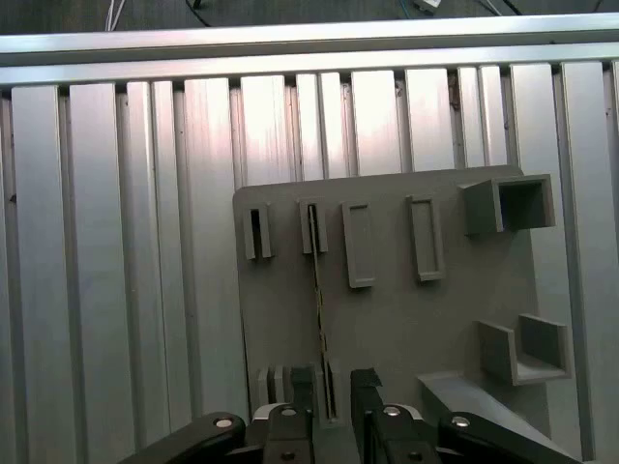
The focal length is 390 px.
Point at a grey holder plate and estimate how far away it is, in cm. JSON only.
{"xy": [426, 339], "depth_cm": 26.6}
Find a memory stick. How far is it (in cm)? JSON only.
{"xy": [317, 289], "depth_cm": 25.8}
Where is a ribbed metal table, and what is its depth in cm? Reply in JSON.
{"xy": [116, 242], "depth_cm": 26.5}
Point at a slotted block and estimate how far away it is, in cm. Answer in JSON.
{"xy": [329, 382], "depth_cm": 24.6}
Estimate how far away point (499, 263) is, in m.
0.27
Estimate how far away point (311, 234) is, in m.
0.25
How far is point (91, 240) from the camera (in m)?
0.26
